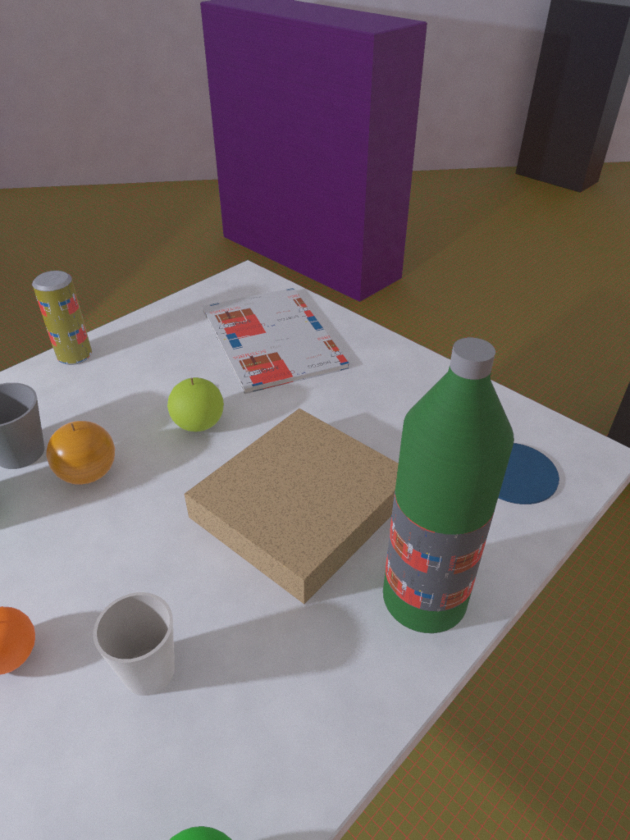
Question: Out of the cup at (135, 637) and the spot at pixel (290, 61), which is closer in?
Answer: cup at (135, 637)

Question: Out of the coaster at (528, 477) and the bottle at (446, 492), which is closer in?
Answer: bottle

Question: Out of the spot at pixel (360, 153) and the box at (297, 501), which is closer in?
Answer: box at (297, 501)

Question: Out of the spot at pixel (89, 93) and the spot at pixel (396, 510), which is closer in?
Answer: spot at pixel (396, 510)

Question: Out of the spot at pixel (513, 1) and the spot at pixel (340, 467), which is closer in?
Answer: spot at pixel (340, 467)

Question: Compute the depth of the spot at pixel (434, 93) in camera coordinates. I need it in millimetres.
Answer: 3127

